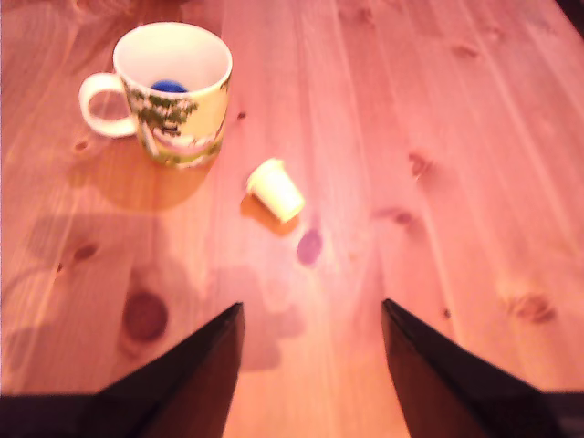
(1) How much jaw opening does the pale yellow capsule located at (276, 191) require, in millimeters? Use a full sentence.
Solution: The pale yellow capsule located at (276, 191) has a width of 30 mm.
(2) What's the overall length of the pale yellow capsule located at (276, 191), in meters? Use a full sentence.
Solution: The span of the pale yellow capsule located at (276, 191) along its longest direction is 0.048 m.
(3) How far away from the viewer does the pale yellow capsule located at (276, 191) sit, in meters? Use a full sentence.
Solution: From the viewpoint of this photo, the pale yellow capsule located at (276, 191) is 0.321 m away.
